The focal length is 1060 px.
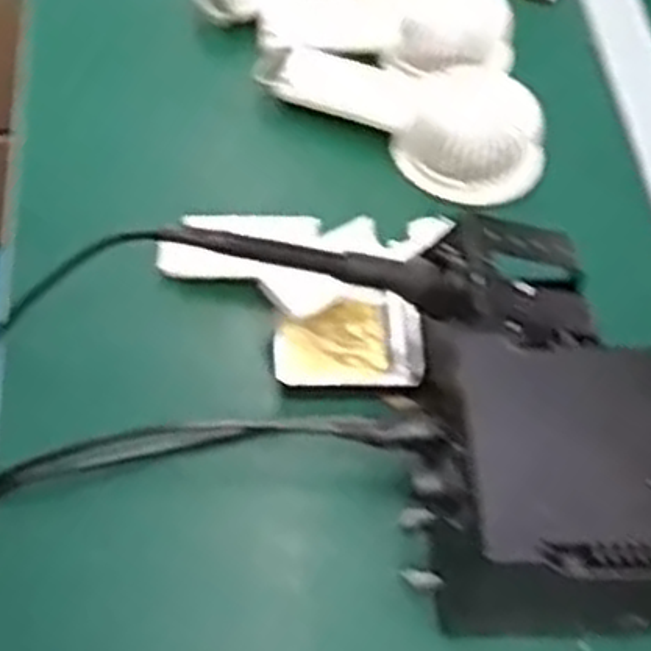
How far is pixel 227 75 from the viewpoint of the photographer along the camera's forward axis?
717 mm

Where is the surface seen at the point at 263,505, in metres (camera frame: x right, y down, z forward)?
(-0.032, 0.093, 0.543)

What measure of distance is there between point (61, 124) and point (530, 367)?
0.35m

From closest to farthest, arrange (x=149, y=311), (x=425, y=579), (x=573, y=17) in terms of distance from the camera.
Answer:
(x=425, y=579) → (x=149, y=311) → (x=573, y=17)

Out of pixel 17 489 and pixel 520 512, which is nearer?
pixel 520 512

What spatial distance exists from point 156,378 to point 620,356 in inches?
10.58

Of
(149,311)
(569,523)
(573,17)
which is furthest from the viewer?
(573,17)

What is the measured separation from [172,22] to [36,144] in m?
0.14

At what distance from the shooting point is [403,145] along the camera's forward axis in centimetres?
67.2

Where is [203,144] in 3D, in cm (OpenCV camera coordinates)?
(-7.8, -11.6, 68.3)

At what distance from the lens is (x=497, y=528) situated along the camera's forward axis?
441 millimetres

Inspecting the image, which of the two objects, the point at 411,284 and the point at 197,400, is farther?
the point at 197,400

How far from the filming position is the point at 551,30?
2.519 feet

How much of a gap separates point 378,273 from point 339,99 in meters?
0.19

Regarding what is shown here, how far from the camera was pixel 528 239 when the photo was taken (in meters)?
0.56

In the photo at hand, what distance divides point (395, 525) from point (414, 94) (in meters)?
0.28

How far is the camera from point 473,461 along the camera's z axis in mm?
459

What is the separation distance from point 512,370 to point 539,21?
381mm

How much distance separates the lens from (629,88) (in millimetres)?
735

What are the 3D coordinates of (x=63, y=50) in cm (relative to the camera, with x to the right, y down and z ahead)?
(-17.4, -18.2, 70.4)

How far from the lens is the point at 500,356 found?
48.7 cm

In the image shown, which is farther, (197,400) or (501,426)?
(197,400)

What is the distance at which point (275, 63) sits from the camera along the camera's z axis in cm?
68.4
